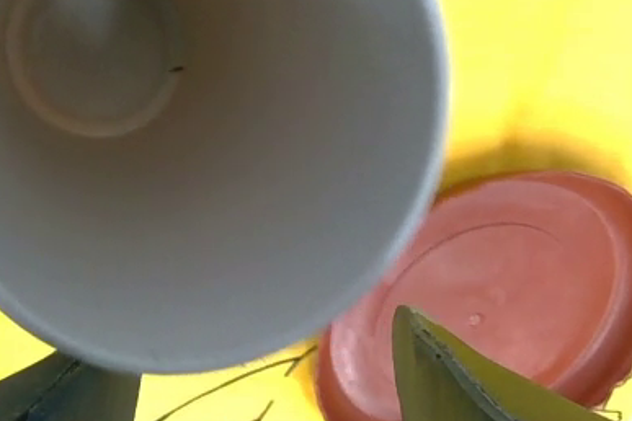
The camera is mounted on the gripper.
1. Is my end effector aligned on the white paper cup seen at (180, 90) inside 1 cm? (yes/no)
No
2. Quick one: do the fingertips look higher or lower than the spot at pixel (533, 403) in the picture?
Higher
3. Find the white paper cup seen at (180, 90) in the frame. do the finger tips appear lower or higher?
Lower
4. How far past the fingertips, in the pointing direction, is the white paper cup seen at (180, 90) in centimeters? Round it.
Roughly 10 cm
